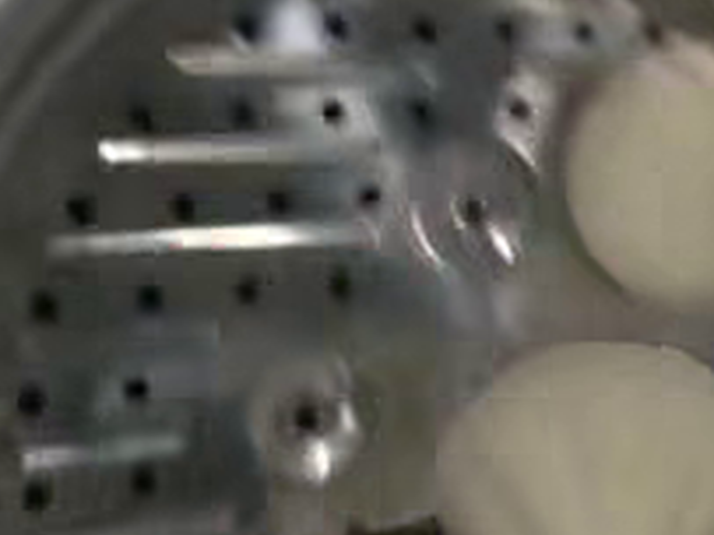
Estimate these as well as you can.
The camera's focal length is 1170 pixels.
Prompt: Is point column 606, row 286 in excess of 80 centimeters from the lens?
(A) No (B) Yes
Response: (A) No

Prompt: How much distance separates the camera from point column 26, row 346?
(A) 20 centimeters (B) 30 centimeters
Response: (B) 30 centimeters

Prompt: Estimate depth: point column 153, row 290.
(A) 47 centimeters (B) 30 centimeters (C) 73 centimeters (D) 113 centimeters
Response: (B) 30 centimeters

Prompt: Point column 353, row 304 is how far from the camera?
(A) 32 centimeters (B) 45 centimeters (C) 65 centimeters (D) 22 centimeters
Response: (A) 32 centimeters

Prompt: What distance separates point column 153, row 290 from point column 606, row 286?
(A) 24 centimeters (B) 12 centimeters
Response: (B) 12 centimeters

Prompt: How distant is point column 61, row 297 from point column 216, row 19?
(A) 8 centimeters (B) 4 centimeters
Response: (A) 8 centimeters

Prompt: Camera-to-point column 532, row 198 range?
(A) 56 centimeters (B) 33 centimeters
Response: (B) 33 centimeters

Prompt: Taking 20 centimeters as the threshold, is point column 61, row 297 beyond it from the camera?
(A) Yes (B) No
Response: (A) Yes

